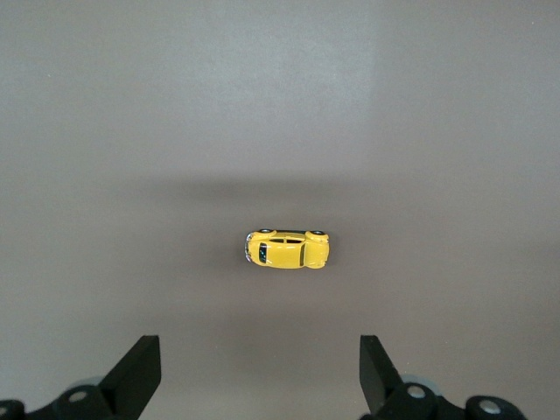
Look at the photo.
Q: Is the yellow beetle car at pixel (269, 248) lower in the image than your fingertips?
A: no
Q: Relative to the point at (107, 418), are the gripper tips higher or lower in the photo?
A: higher
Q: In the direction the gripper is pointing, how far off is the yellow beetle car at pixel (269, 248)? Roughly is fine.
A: 10 in
